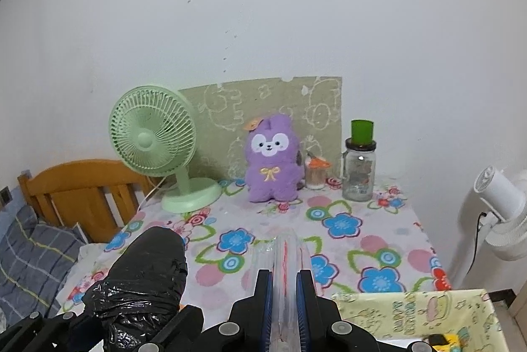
Query: If someone dragged the yellow fabric bin @ (465, 313) to the purple plush, would that drag bring the object closer to the camera or farther from it?
Result: farther
Query: State which way the yellow fabric bin @ (465, 313) must move sideways for it to be horizontally centred in the photo.
Result: left
Query: To place the purple plush at the yellow fabric bin @ (465, 313), would a person move it down or up in the picture?
Result: down
Query: is the purple plush less than 10 inches across
True or false?
Result: true
Query: Judging by the photo, is the purple plush more to the left or more to the right than the yellow fabric bin @ (465, 313)?
Result: left
